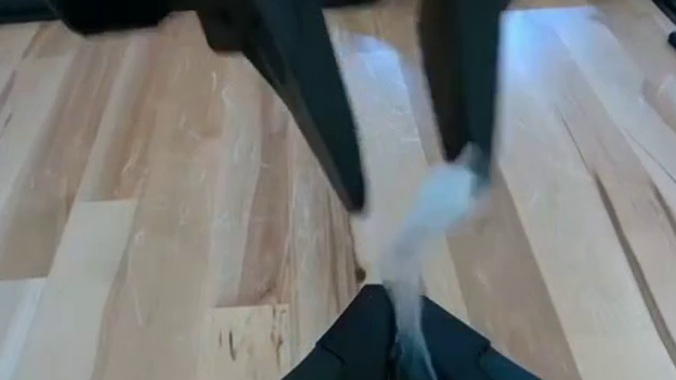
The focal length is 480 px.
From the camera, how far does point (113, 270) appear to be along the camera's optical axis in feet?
0.839

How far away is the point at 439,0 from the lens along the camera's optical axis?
130 millimetres

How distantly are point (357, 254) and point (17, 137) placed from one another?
0.254 meters

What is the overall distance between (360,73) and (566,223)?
0.180 metres

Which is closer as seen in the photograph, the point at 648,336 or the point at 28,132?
the point at 648,336

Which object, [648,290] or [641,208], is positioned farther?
[641,208]

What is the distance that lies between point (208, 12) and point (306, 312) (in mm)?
151

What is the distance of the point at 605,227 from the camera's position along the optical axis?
26.9 centimetres

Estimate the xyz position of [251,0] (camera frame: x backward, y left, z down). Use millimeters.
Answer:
(-117, 21, -45)

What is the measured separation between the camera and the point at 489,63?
118 mm

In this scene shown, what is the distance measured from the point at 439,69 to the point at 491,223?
0.162 metres

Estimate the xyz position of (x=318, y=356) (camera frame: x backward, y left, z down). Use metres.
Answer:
(-0.068, 0.003, 0.024)

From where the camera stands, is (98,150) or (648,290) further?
(98,150)

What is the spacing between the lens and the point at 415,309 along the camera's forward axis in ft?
0.282

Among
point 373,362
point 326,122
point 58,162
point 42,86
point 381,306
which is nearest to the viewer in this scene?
point 373,362

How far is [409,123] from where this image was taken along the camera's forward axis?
328 mm

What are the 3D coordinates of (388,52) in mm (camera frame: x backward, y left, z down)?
(-383, -39, -106)

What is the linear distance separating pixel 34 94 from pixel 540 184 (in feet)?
1.191

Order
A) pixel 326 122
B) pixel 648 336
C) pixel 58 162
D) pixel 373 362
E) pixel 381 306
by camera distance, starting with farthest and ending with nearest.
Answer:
pixel 58 162
pixel 648 336
pixel 326 122
pixel 381 306
pixel 373 362

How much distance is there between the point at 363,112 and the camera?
1.105ft

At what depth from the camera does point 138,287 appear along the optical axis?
248 millimetres

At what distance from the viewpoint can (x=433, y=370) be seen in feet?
0.213

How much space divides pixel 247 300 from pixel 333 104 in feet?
0.513
